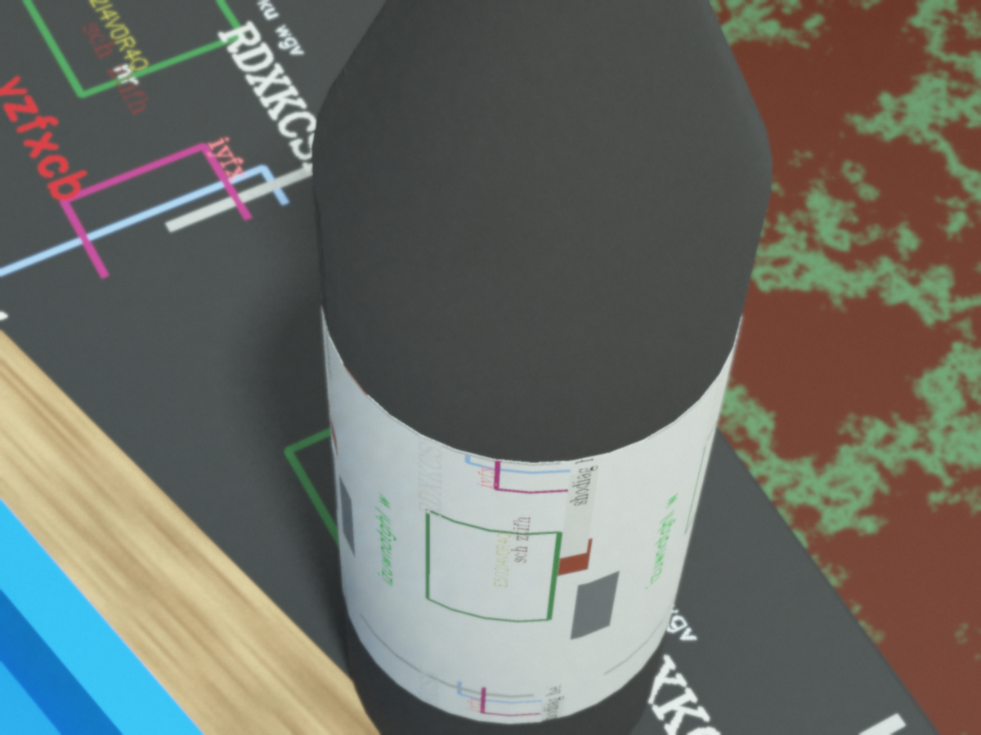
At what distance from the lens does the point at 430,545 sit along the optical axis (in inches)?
14.23

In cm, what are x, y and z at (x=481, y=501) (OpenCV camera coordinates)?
(-0.2, 2.4, 34.1)

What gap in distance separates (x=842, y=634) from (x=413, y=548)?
0.154 meters

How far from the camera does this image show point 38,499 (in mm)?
493

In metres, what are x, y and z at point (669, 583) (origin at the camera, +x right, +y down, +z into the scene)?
(0.037, 0.045, 0.402)

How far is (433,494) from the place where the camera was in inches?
13.59

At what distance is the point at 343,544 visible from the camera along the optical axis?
1.332ft

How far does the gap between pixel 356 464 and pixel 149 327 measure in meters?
0.177

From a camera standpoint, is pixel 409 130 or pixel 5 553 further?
pixel 5 553

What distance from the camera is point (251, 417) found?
1.668 ft

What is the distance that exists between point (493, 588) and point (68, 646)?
89 millimetres

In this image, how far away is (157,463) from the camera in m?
0.500

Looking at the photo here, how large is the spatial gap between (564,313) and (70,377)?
25.0 centimetres

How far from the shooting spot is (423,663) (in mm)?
406

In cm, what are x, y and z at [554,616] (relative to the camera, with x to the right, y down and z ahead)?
(1.3, 4.9, 37.8)

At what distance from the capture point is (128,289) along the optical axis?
20.87 inches

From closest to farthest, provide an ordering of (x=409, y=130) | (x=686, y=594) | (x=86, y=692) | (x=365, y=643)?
(x=409, y=130) < (x=86, y=692) < (x=365, y=643) < (x=686, y=594)

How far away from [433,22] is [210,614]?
234 millimetres

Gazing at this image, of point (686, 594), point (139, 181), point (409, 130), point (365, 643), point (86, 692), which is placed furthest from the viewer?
point (139, 181)

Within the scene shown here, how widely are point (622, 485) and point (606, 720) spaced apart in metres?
0.112

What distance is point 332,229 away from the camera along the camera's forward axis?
30.9 cm

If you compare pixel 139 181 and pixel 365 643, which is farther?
pixel 139 181
